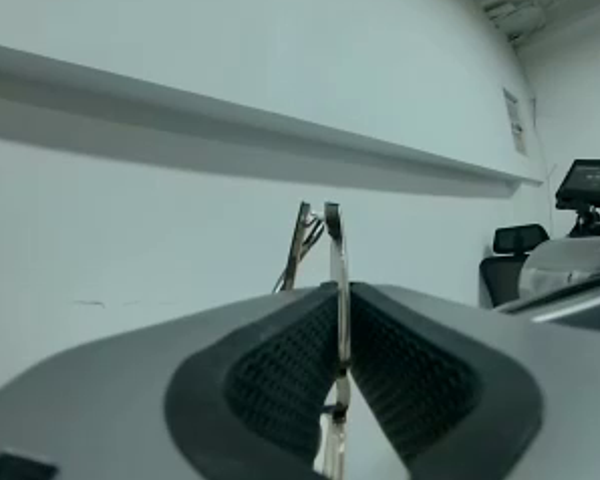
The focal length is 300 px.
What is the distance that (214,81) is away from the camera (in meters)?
0.656

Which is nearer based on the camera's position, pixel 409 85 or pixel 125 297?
pixel 125 297

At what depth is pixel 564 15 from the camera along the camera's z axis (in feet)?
5.897

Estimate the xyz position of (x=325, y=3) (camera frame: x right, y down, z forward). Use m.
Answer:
(0.072, -0.823, 0.846)

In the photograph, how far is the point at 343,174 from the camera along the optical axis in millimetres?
1104

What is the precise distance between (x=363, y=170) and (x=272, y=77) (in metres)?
0.560

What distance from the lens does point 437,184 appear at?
1460 millimetres

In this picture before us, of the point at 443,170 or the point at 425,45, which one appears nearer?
the point at 425,45

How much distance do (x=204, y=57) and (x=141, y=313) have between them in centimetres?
64.4

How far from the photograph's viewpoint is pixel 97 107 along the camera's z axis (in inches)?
25.17

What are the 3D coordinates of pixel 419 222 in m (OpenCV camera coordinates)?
(0.552, -0.059, 1.370)

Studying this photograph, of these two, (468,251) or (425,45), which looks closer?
(425,45)

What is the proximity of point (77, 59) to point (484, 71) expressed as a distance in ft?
7.522

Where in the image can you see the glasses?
(337, 243)

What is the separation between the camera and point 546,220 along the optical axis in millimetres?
2346

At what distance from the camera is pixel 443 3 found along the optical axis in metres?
1.410

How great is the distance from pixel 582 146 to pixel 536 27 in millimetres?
1365

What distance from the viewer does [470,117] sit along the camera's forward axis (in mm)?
1447
